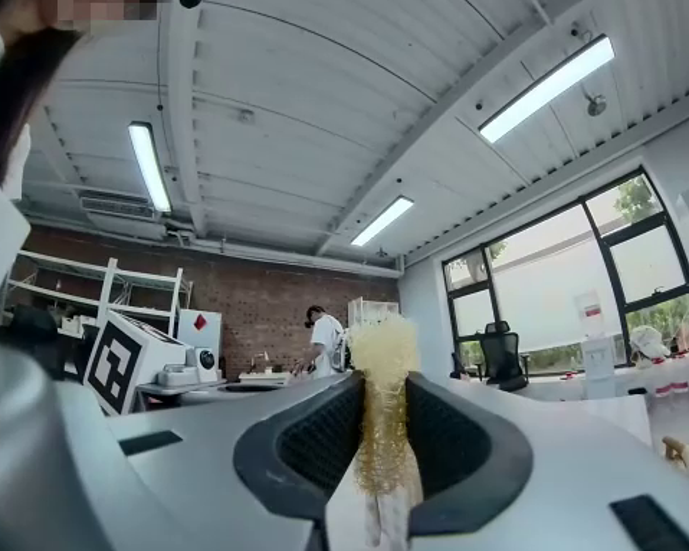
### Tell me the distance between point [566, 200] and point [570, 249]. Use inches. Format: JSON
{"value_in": 27.2}

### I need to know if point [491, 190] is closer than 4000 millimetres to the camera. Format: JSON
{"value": true}

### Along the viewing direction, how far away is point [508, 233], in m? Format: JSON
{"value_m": 2.843}

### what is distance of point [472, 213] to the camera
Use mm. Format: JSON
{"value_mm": 3018}

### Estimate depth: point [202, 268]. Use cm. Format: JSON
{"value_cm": 335.2}

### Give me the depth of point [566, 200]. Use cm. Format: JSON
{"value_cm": 190.9}

